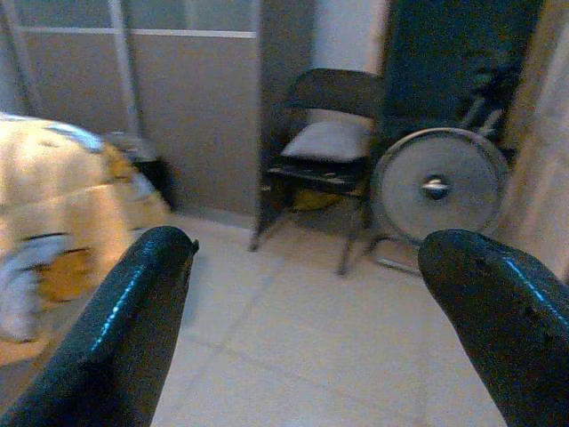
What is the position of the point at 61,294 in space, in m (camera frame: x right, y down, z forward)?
(-0.443, 0.161, 0.719)

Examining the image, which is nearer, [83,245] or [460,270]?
[460,270]

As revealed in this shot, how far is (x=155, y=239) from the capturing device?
85 mm

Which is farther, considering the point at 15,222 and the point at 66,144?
the point at 66,144

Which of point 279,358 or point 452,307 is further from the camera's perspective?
point 279,358

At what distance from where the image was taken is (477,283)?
77mm

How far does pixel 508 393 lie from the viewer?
0.072 metres

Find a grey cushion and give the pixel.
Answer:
[324,142]

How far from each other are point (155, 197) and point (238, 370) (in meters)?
0.524

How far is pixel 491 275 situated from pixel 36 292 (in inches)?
29.98

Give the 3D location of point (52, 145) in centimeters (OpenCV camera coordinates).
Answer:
(-46.3, -13.6, 71.8)

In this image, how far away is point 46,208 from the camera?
0.682 meters

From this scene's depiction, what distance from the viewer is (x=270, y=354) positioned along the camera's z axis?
966 mm

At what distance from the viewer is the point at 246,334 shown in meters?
1.025

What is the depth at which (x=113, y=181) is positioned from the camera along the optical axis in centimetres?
82.5

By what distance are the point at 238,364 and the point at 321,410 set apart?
0.236m

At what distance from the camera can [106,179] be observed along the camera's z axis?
0.801 metres

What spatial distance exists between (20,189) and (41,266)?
14.7cm
